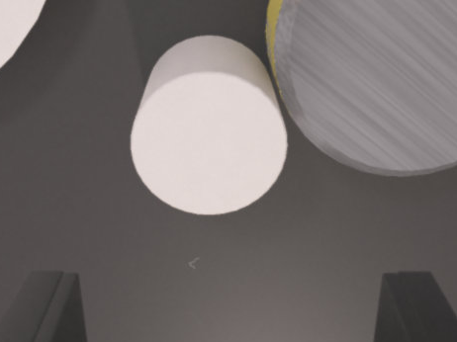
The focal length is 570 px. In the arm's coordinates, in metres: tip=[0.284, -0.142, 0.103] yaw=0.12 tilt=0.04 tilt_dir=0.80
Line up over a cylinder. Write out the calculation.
Cylinder: pixel (209, 128)
Where the gripper would land: (222, 147)
Error right in the image: about -0.003 m
Error up in the image: about 0.006 m
Image right, in the arm's axes = (cos(yaw), sin(yaw)) = (cos(0.12), sin(0.12)) = (0.993, 0.120)
Image up, in the arm's axes = (-sin(yaw), cos(yaw)) = (-0.120, 0.993)
Move = error right * image right + error up * image up = -0.003 * (0.993, 0.120) + 0.006 * (-0.120, 0.993) = (-0.004, 0.006) m
Target = tip + move = (0.284, -0.142) + (-0.004, 0.006) = (0.280, -0.136) m
Distance to move = sqrt((-0.004)^2 + 0.006^2) = 0.007 m
Already lined up (within 0.02 m)? 0.007 < 0.02, so yes
